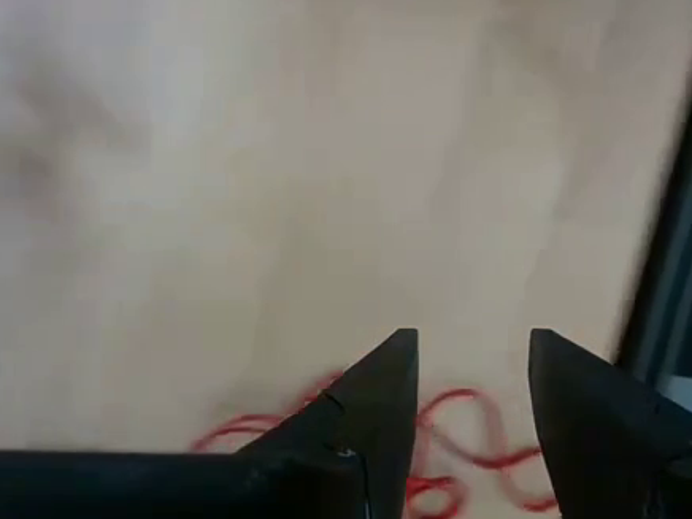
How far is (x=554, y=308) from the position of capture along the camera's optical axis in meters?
0.20

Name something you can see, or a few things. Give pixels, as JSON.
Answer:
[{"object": "thin red rubber band", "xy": [453, 445]}]

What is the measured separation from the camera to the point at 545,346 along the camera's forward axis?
9.1 centimetres

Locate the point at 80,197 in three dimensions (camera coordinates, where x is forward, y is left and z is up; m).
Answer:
(0.168, 0.081, 0.019)

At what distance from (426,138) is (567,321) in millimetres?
92

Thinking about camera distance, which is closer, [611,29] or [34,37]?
[34,37]

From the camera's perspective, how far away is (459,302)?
0.19 m

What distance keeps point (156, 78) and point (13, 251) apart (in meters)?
0.07

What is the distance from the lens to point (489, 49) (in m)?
0.18

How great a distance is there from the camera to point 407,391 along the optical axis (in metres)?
0.09

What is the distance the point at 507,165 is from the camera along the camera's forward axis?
18.6cm

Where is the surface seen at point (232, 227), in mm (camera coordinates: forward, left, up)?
(176, 37, 11)

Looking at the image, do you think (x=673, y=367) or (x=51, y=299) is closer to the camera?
(x=51, y=299)

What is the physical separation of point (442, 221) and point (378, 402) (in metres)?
0.12

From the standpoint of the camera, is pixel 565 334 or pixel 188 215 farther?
pixel 565 334

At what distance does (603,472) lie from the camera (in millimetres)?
57

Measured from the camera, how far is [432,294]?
0.617 feet

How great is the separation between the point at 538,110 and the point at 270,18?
0.10 metres
